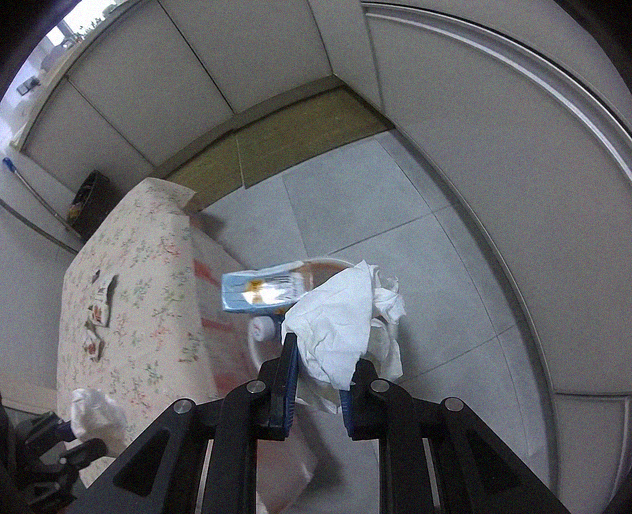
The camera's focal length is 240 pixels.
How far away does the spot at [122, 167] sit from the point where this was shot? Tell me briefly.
I'd say 681 mm.

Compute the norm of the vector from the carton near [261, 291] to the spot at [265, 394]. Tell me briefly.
approx 223 mm

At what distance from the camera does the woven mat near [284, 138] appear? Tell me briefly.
The woven mat near [284, 138] sits about 702 mm away.

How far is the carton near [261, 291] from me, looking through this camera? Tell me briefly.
I'd estimate 290 mm.

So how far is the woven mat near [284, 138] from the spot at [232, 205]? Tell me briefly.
Looks like 288 mm.

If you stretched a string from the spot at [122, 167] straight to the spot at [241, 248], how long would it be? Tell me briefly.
Around 721 mm, point to point.

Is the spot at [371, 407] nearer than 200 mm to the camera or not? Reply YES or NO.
YES.

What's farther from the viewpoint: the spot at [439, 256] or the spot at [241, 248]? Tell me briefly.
The spot at [241, 248] is further away.

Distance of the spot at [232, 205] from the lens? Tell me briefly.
655 mm or so.

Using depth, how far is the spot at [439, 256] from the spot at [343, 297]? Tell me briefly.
Around 408 mm, point to point.

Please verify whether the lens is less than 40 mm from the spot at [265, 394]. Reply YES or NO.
NO.

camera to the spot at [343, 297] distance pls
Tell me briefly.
Close to 115 mm.

